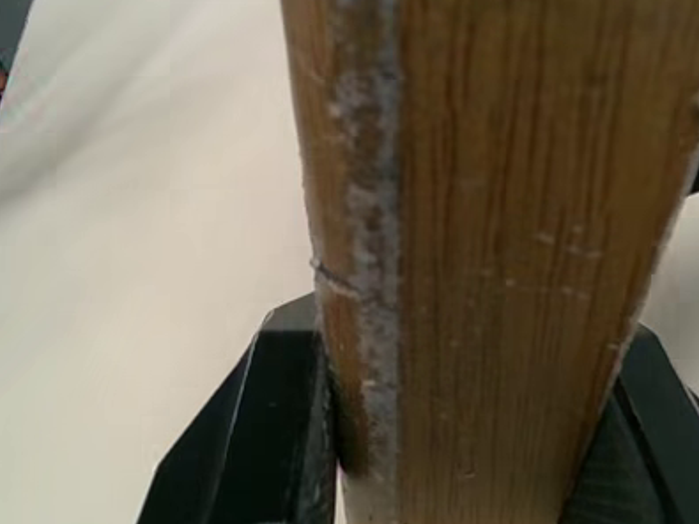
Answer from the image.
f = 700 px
In terms of distance to the camera, between the spot at (427, 517) and the spot at (112, 128) the larger belongs to the spot at (112, 128).
Straight-line distance, the spot at (524, 420) to the spot at (413, 445): 11 millimeters.
From the lens, the spot at (524, 420) is about 63 millimeters away.
From where the picture was taken, the spot at (370, 471) is about 73 millimeters away.
Measured in 3D, the distance from the spot at (659, 450) to the spot at (370, 471) is 29 millimeters.
Relative to the camera, the spot at (287, 374) sits at a depth of 69 millimeters.
As the crow flies, the spot at (287, 374) to the spot at (112, 128) is 303 millimeters.
Judging by eye, the spot at (659, 450) is 59 millimeters from the camera.
